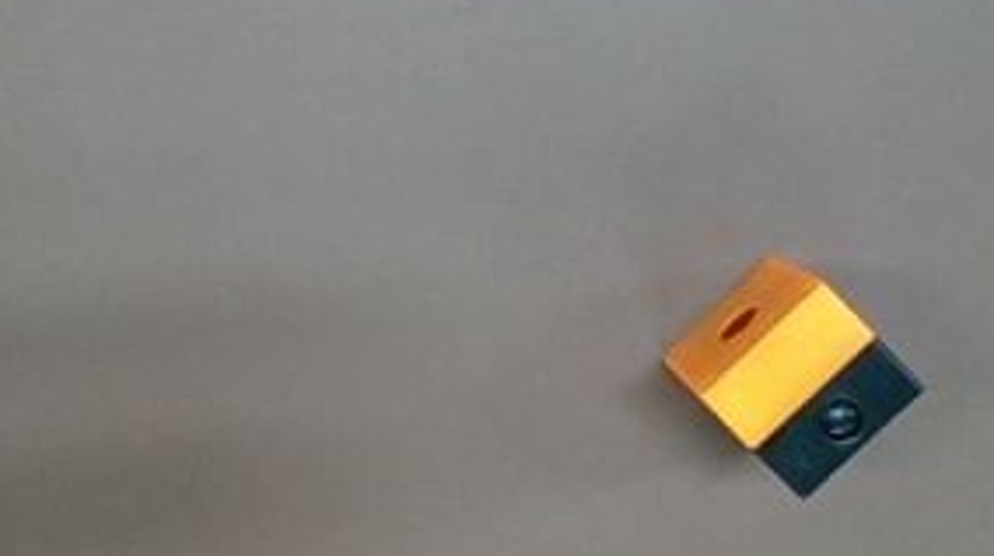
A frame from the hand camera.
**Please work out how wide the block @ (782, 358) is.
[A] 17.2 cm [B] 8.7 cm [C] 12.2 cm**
[B] 8.7 cm

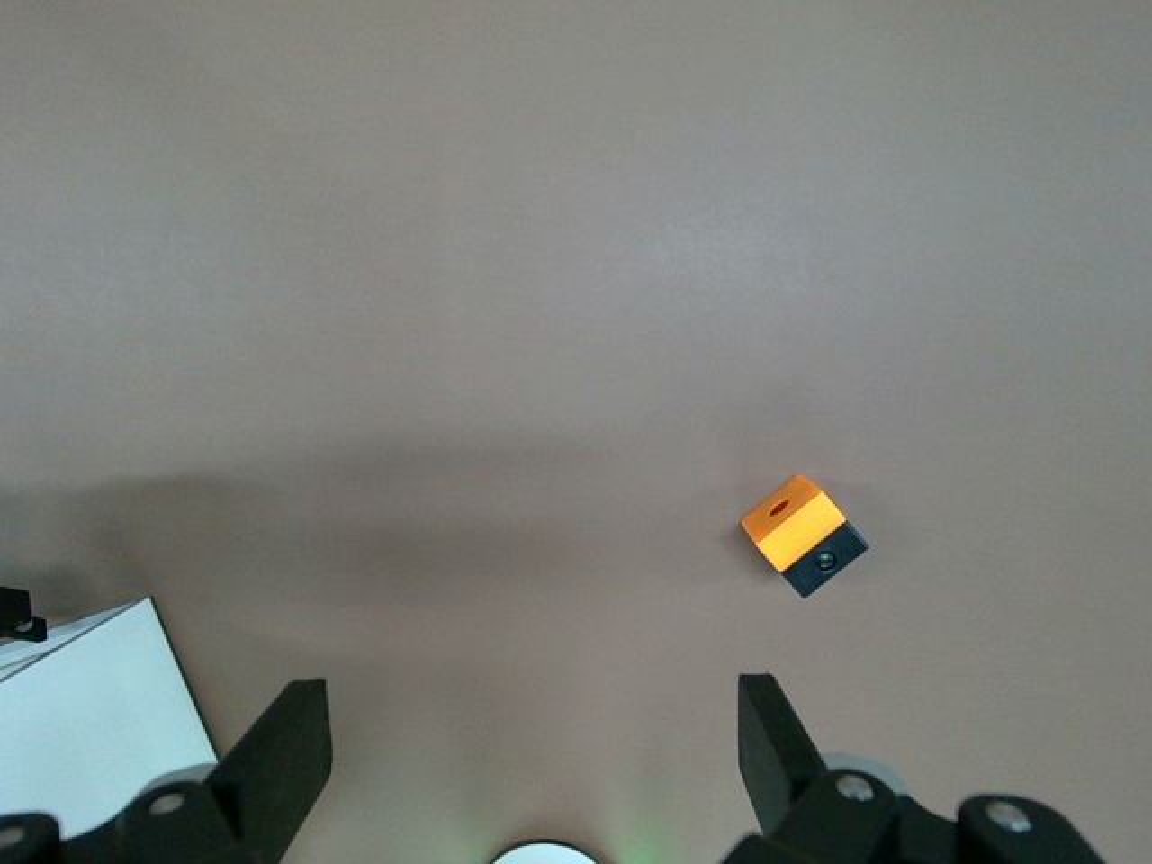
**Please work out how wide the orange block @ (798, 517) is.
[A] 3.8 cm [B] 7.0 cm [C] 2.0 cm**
[B] 7.0 cm

